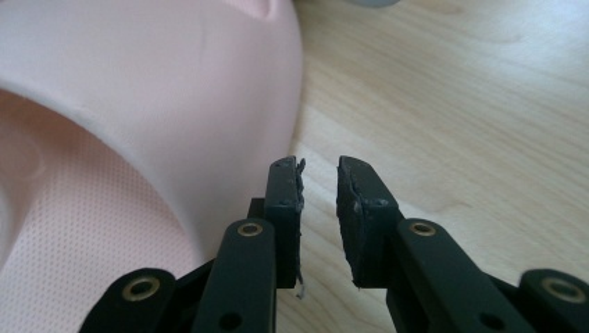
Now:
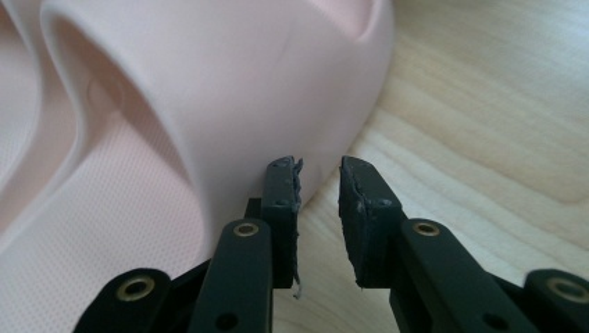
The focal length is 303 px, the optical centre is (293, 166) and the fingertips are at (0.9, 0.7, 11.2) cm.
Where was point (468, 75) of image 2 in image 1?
[353, 88]
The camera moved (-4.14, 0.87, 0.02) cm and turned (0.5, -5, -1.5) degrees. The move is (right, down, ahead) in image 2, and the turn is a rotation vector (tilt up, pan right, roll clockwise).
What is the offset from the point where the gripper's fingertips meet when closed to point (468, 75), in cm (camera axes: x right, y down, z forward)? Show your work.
Match in image 1: (353, 88)
Lens distortion: small
Without the rotation = (353, 88) rotated by (-0.5, 5, 1.5) degrees = (383, 91)
Parallax in x = 383 - 468 = -85 px
Pixels from centre = 383 - 293 = 90 px
Depth = (focal length * move right - pixels from centre * move ahead) / parallax = (303 * (-4.14) - 90 * 0.02) / (-85) = (-1254.42 - 1.8) / (-85) = -1256.22 / (-85) = 14.8 cm
Right of the camera = (x - centre x) * depth / focal length = (468 - 293) * 14.8 / 303 = 8.5 cm
Down from the camera = (y - centre y) * depth / focal length = (75 - 166) * 14.8 / 303 = -4.4 cm
Offset = (right, down, depth) - fingertips = (8.5, -4.4, 14.8) - (0.9, 0.7, 11.2) = (7.6, -5.1, 3.6) cm
Between the fingers? no
